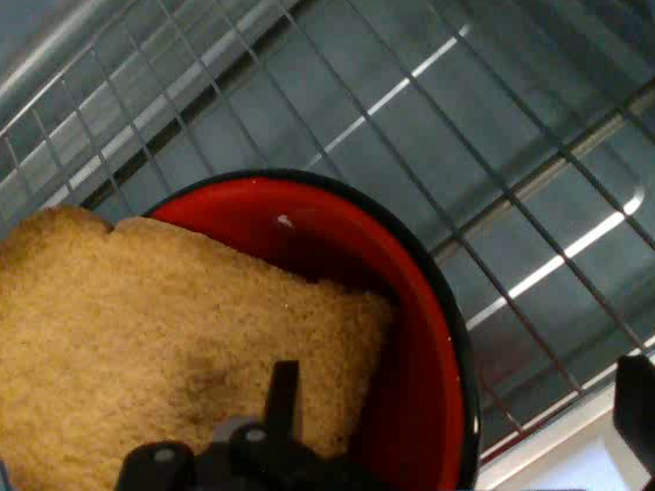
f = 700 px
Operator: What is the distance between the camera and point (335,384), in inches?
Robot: 8.8 in
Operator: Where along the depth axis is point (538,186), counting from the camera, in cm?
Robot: 29.0 cm
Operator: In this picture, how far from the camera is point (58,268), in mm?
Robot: 230 mm
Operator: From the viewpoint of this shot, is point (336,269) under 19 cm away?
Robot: no
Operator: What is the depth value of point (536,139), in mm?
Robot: 295 mm
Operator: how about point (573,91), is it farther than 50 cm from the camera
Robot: no
